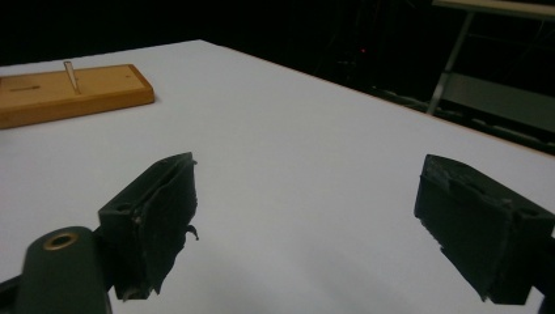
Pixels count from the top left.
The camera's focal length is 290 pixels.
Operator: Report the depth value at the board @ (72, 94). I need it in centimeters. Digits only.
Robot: 34.7
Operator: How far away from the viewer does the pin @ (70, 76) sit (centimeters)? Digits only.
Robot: 33.5
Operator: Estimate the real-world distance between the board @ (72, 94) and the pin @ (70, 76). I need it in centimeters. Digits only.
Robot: 2.3
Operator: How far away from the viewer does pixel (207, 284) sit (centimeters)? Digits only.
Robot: 18.5
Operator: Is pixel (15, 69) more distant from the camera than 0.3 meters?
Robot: Yes.
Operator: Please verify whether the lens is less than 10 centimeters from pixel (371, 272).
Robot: No.
